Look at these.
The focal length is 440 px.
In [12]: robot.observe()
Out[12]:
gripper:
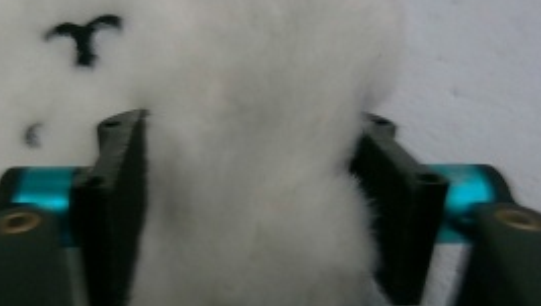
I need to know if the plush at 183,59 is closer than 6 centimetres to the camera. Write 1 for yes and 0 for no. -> 0
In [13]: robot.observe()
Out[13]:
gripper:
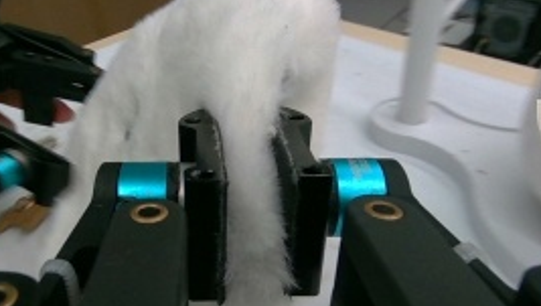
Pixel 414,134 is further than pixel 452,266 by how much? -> I'd say 25.9 centimetres.
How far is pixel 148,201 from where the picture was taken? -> That's 7.6 centimetres.
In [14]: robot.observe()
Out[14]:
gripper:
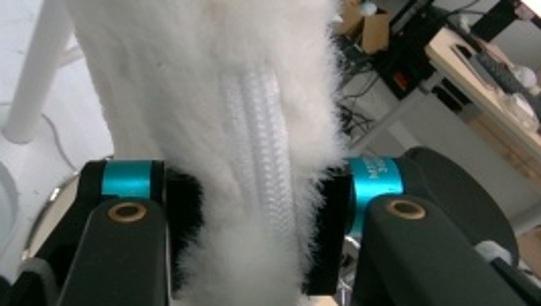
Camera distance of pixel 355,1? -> The depth is 231.2 centimetres.
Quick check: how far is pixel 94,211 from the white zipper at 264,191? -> About 3.5 centimetres apart.
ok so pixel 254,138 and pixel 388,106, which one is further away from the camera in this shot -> The farther one is pixel 388,106.
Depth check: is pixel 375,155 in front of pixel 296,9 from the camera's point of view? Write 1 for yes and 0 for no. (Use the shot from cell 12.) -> 1
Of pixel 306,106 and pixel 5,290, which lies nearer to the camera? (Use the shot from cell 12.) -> I'd say pixel 5,290.
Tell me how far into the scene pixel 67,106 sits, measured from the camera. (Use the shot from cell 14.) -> About 34.8 centimetres from the camera.
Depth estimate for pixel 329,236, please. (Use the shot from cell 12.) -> It's 9.8 centimetres away.
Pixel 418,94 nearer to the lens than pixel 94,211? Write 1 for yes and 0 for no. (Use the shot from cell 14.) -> 0
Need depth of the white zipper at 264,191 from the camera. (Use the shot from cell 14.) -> Looks like 9.2 centimetres.
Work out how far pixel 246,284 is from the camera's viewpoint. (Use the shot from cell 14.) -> Approximately 9.3 centimetres.
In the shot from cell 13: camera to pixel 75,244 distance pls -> The camera is 7.0 centimetres from pixel 75,244.
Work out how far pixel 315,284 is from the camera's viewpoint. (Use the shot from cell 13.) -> I'd estimate 9.7 centimetres.
